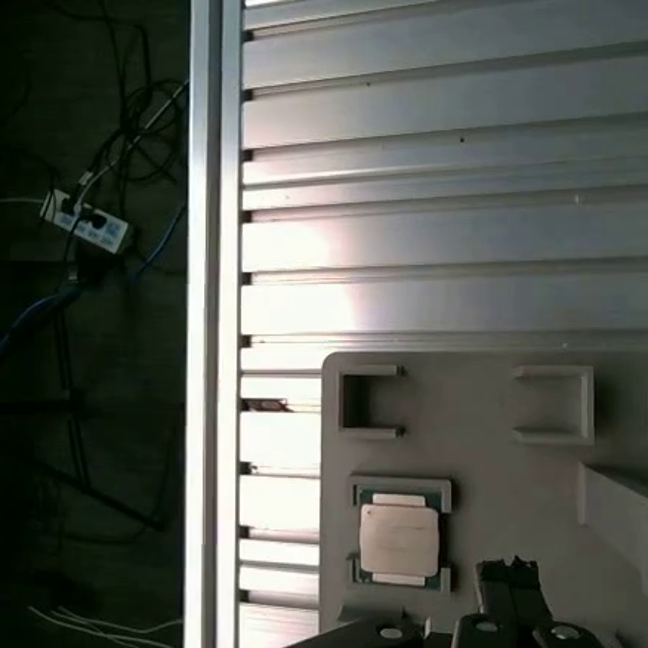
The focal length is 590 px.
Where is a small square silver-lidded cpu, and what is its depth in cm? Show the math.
Location: (398, 533)
Edge pixels: (360, 541), (438, 541)
Span in pixels = 438 - 360 = 78 px
True span: about 4.1 cm
Depth = focal length * true span / span in pixels = 590 * 4.1 / 78 = 31.0 cm
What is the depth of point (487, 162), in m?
0.326
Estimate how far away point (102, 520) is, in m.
1.240
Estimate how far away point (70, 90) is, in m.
1.289
